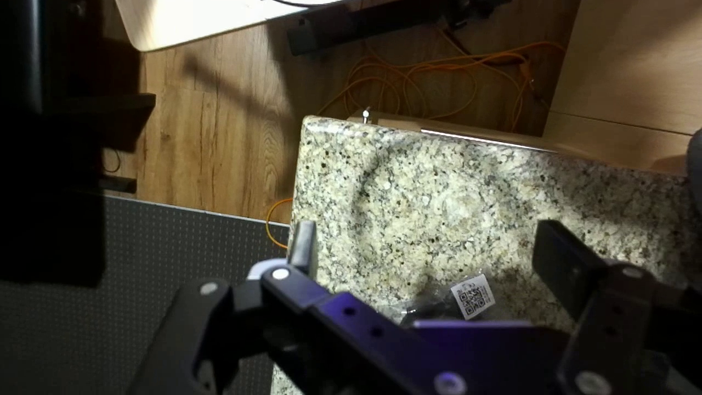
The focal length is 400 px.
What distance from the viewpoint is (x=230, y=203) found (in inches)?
58.07

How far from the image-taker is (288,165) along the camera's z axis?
1421 millimetres

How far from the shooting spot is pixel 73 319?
66.32 inches

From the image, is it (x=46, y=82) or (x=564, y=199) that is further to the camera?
(x=46, y=82)

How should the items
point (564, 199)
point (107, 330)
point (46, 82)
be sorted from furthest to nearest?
point (107, 330) → point (46, 82) → point (564, 199)

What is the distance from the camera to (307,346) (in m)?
0.097

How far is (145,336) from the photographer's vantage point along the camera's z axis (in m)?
1.679

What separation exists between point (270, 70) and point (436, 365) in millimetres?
1375

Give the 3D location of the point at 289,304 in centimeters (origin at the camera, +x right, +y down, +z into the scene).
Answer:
(-1.6, 2.7, 10.2)

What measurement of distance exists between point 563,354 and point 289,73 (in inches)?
53.38

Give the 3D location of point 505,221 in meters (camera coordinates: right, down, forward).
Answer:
(0.203, 0.031, 0.539)

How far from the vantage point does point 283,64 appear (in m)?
1.329

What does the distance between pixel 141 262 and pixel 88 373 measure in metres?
0.638

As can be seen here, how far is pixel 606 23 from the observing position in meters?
1.017

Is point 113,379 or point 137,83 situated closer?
point 137,83

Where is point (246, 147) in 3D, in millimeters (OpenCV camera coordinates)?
(-377, -180, 1413)

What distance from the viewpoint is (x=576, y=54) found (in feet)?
3.778

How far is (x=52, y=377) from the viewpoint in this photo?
5.858 feet

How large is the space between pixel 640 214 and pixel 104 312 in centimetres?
186.0

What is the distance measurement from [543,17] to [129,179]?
151.2 cm

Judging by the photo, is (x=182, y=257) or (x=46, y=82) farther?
(x=182, y=257)

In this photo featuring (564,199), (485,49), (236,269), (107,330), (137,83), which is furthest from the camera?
(107,330)

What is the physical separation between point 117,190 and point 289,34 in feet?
2.869
